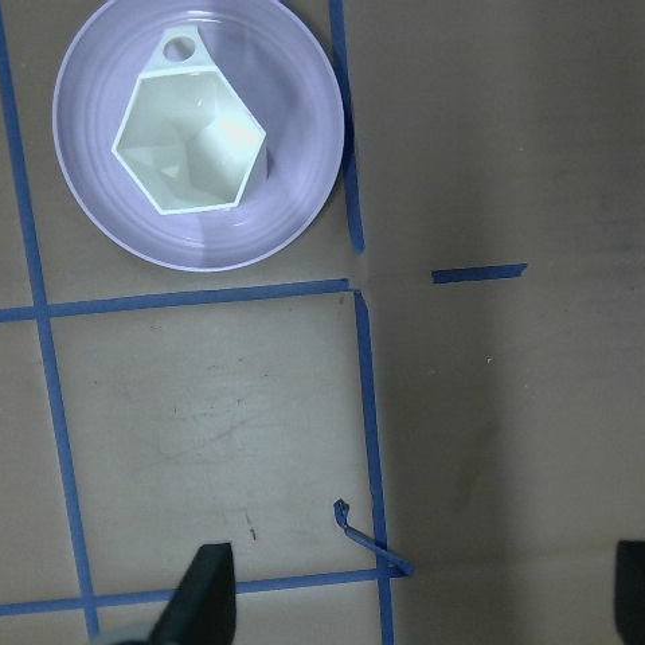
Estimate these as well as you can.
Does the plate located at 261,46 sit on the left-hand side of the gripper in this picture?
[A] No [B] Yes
[B] Yes
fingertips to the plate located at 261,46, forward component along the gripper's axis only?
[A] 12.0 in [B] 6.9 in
[A] 12.0 in
